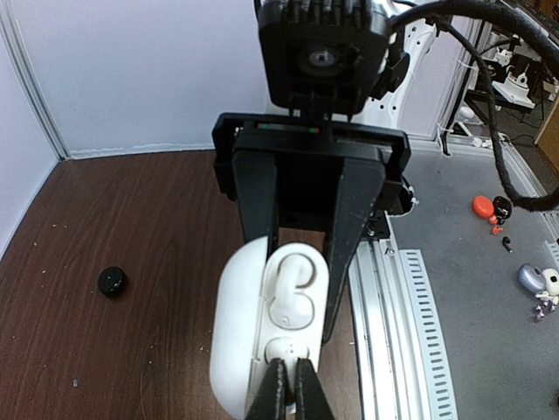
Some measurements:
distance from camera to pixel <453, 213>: 506 millimeters
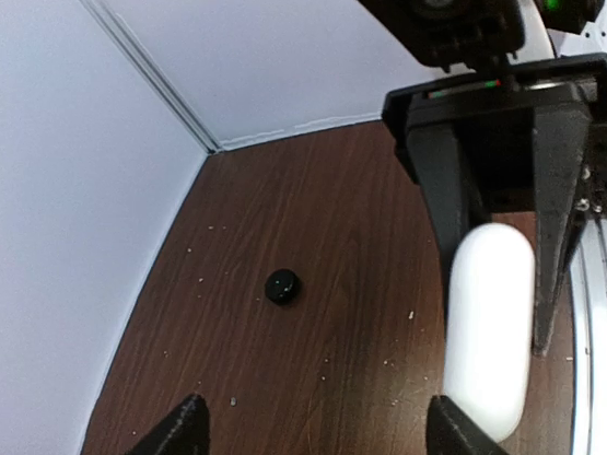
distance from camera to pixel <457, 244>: 112 millimeters
